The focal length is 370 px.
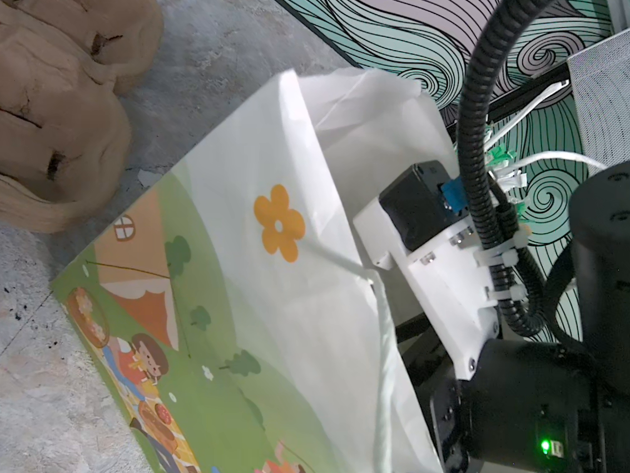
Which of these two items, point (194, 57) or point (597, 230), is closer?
point (597, 230)

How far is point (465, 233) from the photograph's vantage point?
0.543ft

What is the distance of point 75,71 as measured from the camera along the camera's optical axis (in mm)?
302

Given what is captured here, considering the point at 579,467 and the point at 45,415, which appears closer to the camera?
the point at 579,467

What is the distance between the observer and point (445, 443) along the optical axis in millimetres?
144

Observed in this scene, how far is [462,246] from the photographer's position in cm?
16.8

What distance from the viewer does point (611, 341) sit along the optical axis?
0.331ft

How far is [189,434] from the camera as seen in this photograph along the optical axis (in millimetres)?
235

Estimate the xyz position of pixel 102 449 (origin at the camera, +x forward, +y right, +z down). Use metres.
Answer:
(0.295, -0.149, 0.145)

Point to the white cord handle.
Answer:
[382,394]

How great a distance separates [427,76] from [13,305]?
709 mm

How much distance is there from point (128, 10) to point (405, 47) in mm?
481

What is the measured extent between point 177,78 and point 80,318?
24.9 cm

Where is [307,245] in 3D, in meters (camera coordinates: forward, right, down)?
(0.118, -0.001, 0.003)

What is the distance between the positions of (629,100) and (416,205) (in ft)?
1.996

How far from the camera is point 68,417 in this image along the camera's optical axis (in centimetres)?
29.0

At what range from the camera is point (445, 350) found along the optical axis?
164 mm

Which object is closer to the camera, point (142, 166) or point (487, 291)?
point (487, 291)
